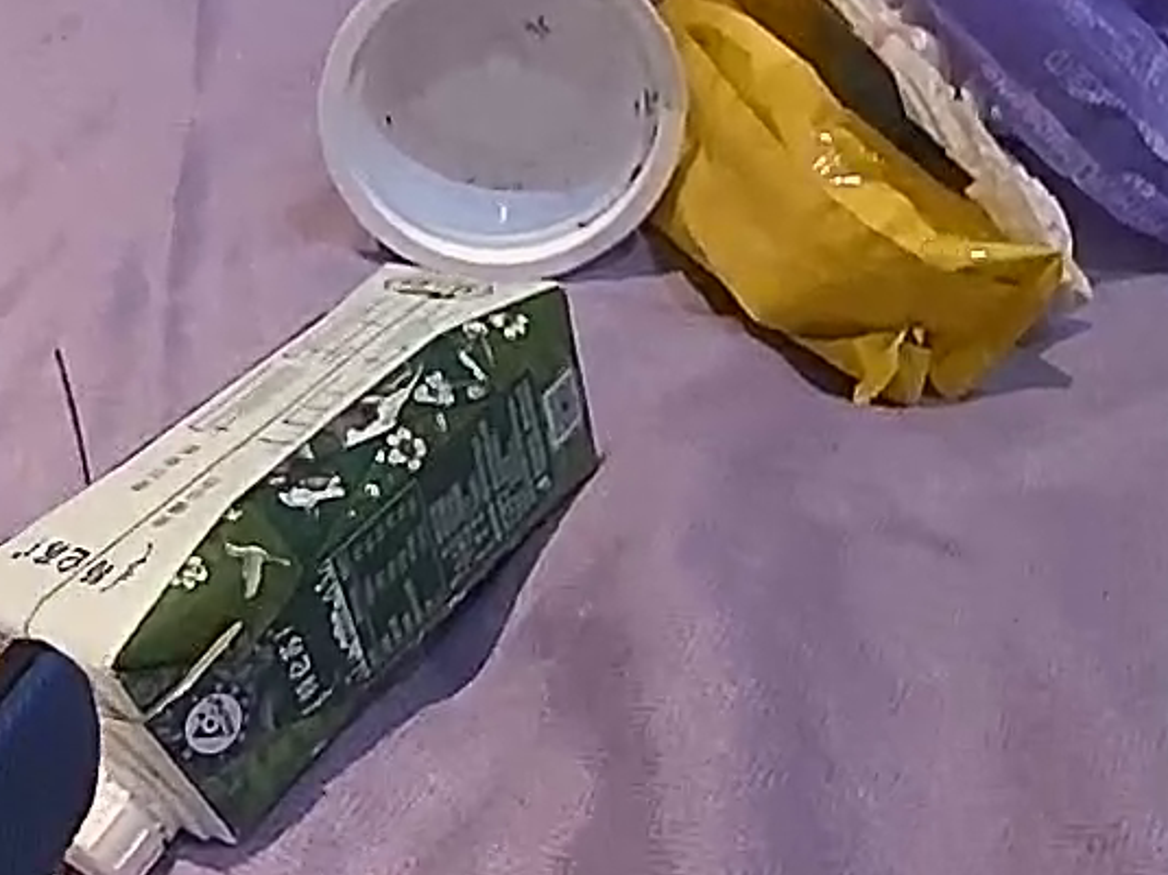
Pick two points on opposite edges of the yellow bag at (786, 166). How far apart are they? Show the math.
True size ~ 5.6 cm
Opposite edges: (691, 262), (845, 108)
Size in pixels = sqrt((845 - 691)**2 + (262 - 108)**2) = 218 px
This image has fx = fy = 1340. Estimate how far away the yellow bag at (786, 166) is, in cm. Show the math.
Distance = focal length * true size / size in pixels = 1340 * 5.6 / 218 = 34.4 cm
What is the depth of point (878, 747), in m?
0.213
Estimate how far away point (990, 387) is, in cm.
30.7
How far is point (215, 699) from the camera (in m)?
0.180
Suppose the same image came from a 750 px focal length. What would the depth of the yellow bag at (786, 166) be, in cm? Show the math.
Distance = focal length * true size / size in pixels = 750 * 5.6 / 218 = 19.3 cm
